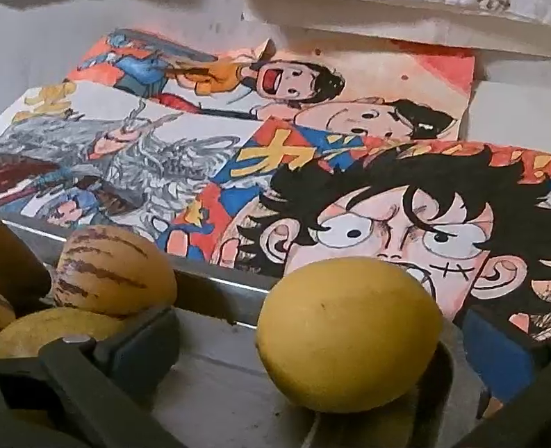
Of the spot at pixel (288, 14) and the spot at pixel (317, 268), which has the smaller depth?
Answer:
The spot at pixel (317, 268)
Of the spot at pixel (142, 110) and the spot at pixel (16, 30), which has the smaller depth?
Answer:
The spot at pixel (142, 110)
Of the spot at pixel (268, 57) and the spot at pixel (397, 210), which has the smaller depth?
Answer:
The spot at pixel (397, 210)
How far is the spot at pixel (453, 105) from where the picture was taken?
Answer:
0.396 metres
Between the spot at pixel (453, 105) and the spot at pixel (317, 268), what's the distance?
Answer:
0.279 metres
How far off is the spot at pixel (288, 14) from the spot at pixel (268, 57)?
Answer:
0.064 metres
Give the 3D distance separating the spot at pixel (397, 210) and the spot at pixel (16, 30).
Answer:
0.652 metres
